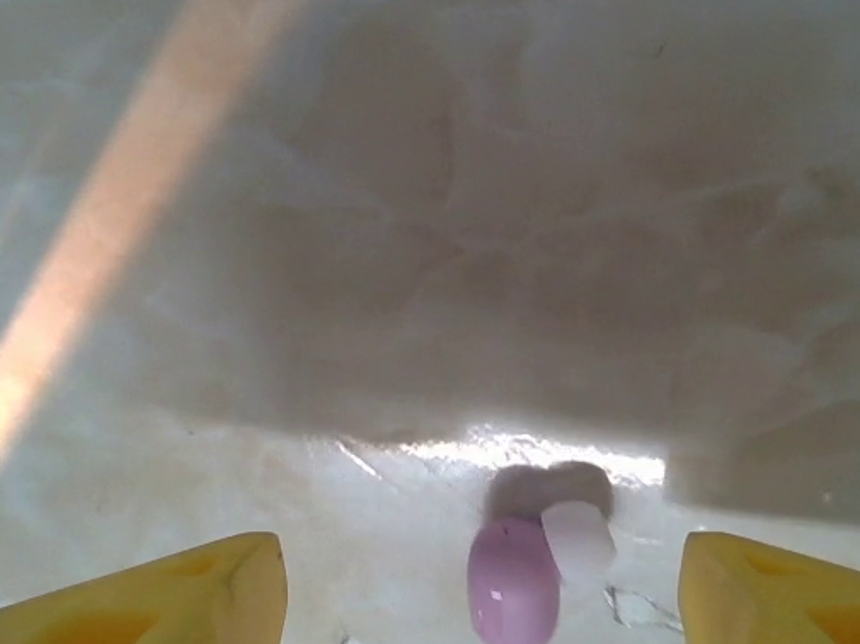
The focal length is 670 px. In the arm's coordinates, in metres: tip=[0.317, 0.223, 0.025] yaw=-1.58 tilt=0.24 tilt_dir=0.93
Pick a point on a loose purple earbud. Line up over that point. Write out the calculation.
Loose purple earbud: pixel (513, 583)
Where the gripper would land: (492, 531)
Error right in the picture: about 0.004 m
Error up in the picture: about -0.006 m
Picture right, in the arm's axes = (cos(yaw), sin(yaw)) = (cos(-1.58), sin(-1.58)) = (-0.009, -1.000)
Picture up, in the arm's axes = (-sin(yaw), cos(yaw)) = (1.000, -0.009)
Move = error right * picture right + error up * picture up = 0.004 * (-0.009, -1.000) + (-0.006) * (1.000, -0.009) = (-0.006, -0.004) m
Target = tip + move = (0.317, 0.223) + (-0.006, -0.004) = (0.311, 0.219) m
Length of the move = sqrt((-0.006)^2 + (-0.004)^2) = 0.007 m
Lined up before moving (within 0.02 m)? 0.007 < 0.02, so yes
